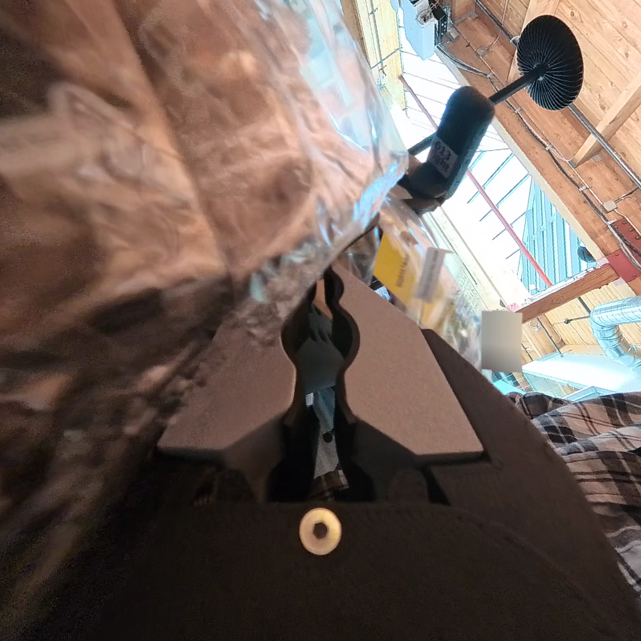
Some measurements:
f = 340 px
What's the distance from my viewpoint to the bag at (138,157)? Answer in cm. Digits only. 5.5
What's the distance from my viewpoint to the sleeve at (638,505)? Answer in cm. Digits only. 21.7
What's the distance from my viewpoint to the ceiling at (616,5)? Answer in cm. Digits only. 258.0
